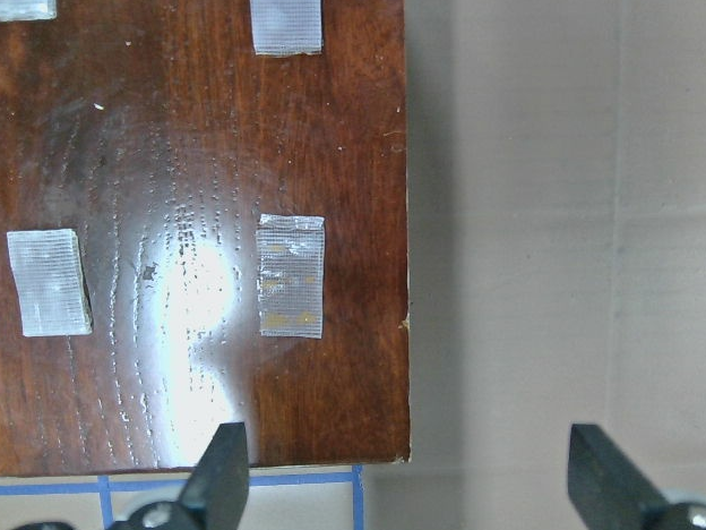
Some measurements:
**What is the depth value of the spot at pixel (362, 68)?
1) 0.34 meters 2) 0.24 meters 3) 0.17 meters 4) 0.48 meters**
2

**Which lies at a shorter distance from the camera: the spot at pixel (483, 112) or the spot at pixel (311, 401)?
1) the spot at pixel (311, 401) 2) the spot at pixel (483, 112)**
1

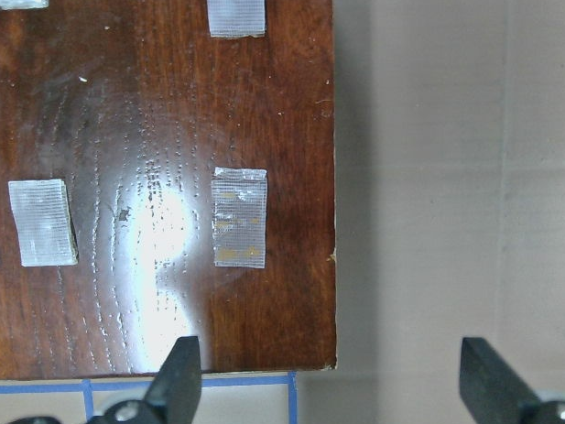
**What is the depth value of the spot at pixel (378, 394)?
1) 2.25 meters 2) 0.48 meters 3) 1.04 meters**
2

**Which lies at a shorter distance from the camera: the spot at pixel (401, 291) or the spot at pixel (297, 28)?
1) the spot at pixel (401, 291) 2) the spot at pixel (297, 28)**
2

